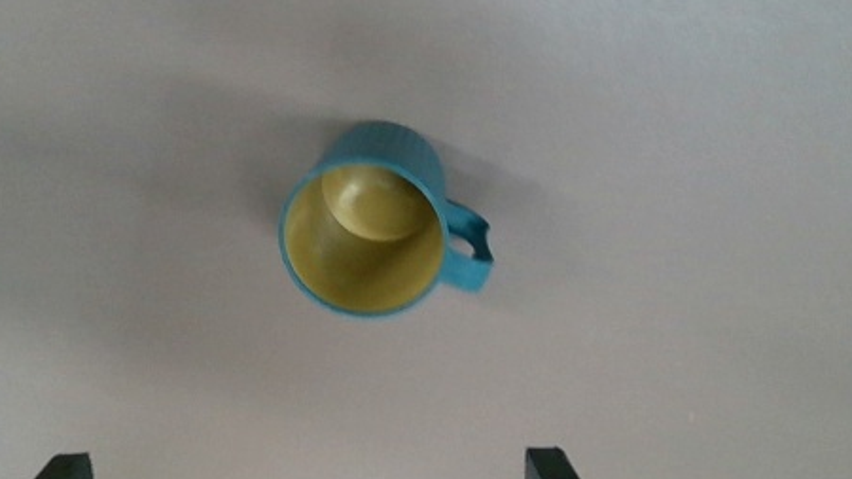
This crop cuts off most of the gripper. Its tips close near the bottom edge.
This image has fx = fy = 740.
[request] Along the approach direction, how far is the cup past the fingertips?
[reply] 280 mm
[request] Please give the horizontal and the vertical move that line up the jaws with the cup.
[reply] 19 mm right and 12 mm up
